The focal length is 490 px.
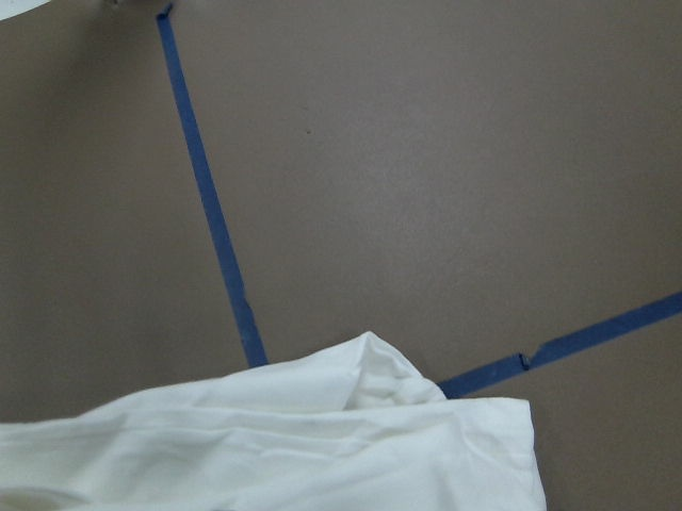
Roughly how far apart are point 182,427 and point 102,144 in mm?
204

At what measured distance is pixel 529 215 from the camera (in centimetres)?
28.2

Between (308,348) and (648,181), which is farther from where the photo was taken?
(648,181)

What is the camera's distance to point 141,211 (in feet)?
0.998

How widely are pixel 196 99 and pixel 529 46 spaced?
0.236m

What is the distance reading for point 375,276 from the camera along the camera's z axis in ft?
0.893

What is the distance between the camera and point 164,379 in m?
0.254

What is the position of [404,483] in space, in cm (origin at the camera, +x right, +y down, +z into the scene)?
(2.7, 9.9, 21.2)

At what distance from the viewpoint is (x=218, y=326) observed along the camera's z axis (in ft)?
0.870

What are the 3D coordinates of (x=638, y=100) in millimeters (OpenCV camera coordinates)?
(191, -99, 317)

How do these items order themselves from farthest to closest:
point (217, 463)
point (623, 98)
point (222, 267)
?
point (623, 98) → point (222, 267) → point (217, 463)

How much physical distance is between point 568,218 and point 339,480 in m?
0.187

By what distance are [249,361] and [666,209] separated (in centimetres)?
24.7

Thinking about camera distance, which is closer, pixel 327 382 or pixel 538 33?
pixel 327 382

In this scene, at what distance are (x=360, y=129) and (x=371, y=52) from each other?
0.072 metres

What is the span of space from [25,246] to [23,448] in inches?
4.80

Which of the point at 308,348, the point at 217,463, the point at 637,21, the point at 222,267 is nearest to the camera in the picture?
the point at 217,463

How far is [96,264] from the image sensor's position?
0.289 m

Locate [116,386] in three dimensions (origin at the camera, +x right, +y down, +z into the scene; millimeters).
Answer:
(-116, 69, 254)

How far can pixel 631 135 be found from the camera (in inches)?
11.97

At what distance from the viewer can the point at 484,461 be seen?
0.218 metres

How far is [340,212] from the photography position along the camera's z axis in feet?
0.961

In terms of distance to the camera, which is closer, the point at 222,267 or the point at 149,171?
the point at 222,267
